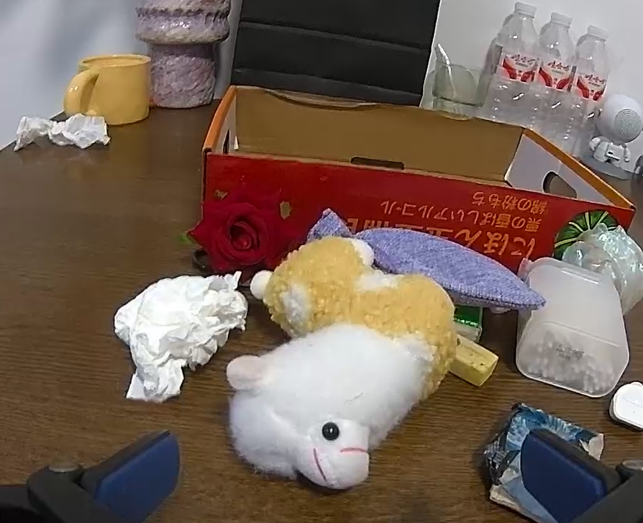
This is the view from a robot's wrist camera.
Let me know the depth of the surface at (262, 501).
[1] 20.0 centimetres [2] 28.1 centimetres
1
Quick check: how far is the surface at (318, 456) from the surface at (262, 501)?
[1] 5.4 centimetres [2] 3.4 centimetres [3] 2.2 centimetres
2
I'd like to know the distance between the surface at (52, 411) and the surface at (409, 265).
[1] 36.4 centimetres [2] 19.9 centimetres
2
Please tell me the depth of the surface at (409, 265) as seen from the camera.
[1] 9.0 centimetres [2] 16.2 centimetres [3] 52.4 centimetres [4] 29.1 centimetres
4
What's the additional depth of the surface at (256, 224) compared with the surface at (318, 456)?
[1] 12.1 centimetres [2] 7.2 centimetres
1
